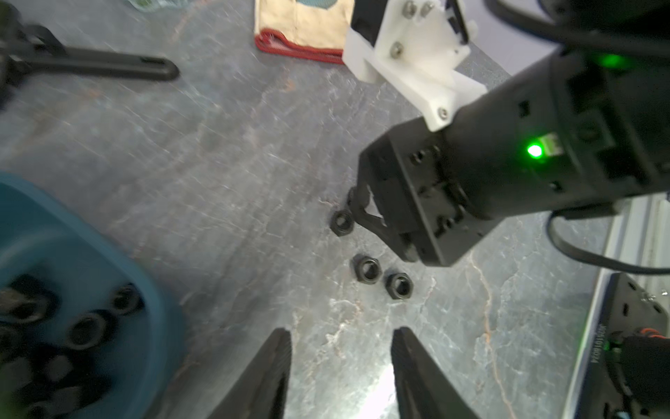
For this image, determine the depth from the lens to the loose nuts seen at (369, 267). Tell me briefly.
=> Roughly 21.4 centimetres from the viewpoint.
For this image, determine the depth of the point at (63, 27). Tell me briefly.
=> 23.2 centimetres or so.
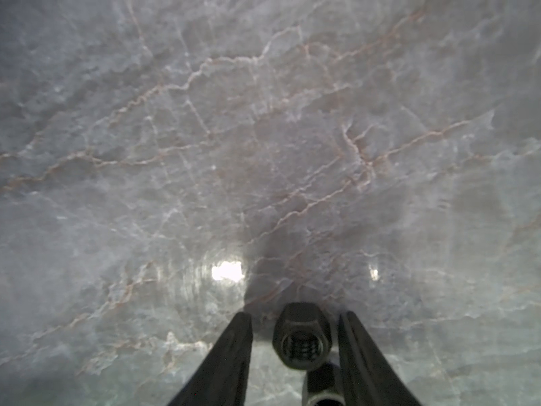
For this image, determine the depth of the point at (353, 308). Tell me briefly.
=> Roughly 9.0 centimetres from the viewpoint.
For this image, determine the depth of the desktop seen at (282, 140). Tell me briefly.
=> 7.9 centimetres or so.
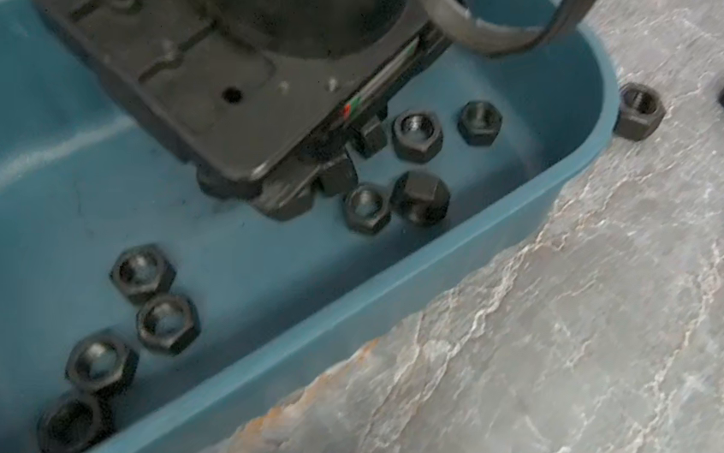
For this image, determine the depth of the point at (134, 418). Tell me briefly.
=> Roughly 21.0 centimetres from the viewpoint.
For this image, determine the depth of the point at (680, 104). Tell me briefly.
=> 27.3 centimetres or so.
